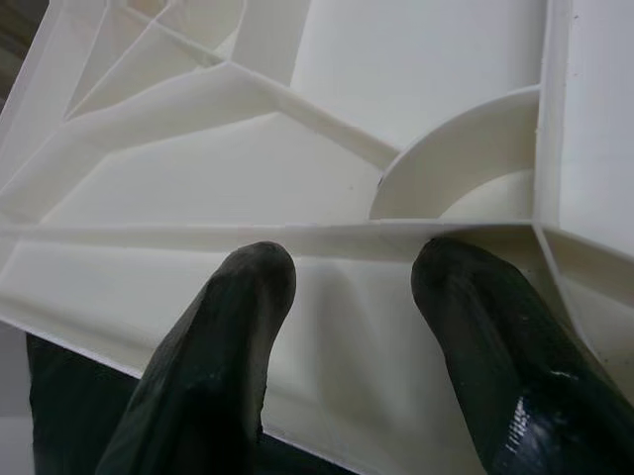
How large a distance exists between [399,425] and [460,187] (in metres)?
0.065

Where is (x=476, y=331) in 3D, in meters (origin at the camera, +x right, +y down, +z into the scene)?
(0.026, 0.016, 0.068)

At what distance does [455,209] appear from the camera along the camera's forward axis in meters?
0.116

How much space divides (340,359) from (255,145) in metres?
0.090

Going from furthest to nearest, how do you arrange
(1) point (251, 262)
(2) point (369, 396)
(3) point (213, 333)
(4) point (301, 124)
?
(4) point (301, 124), (2) point (369, 396), (1) point (251, 262), (3) point (213, 333)

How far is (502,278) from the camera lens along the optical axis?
0.070 meters

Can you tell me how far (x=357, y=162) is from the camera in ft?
0.437

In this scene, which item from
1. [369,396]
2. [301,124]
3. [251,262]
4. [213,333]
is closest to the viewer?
[213,333]

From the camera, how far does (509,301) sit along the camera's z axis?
66 millimetres

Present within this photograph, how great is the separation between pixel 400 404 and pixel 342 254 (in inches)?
1.79

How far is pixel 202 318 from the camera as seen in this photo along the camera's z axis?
0.220ft

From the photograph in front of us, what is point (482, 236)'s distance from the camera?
9.0 centimetres

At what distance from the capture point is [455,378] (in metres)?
0.078

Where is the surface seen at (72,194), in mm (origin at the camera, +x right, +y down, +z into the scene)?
(-150, -25, 241)

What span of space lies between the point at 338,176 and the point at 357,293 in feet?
0.131

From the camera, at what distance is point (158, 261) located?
0.172m

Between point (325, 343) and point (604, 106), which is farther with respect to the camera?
point (325, 343)

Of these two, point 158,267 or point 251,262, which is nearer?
point 251,262

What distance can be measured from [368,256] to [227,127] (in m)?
0.093

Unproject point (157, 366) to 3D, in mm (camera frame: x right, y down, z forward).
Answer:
(-26, 20, 62)

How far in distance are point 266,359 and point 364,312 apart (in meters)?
0.045

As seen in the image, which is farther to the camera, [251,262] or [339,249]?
[339,249]

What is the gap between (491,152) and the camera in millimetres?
104
